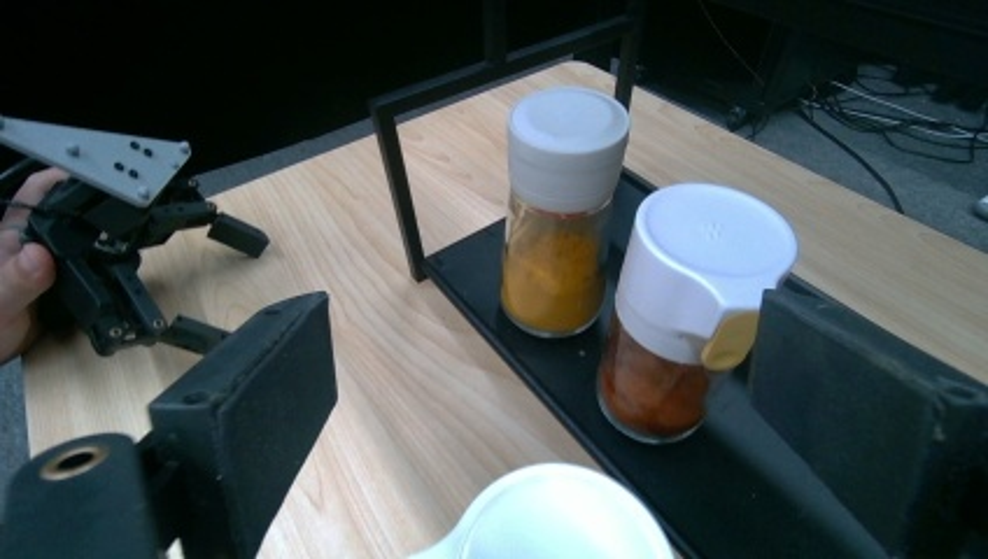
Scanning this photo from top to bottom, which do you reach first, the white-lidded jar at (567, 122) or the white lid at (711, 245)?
the white-lidded jar
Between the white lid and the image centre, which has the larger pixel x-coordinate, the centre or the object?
the object
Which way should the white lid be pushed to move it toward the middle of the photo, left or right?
left
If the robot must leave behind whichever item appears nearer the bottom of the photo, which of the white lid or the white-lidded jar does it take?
the white-lidded jar
